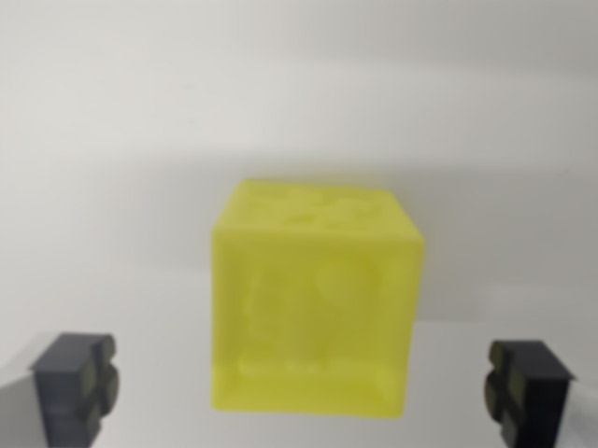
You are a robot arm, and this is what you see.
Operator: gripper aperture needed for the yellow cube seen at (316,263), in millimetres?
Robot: 53 mm
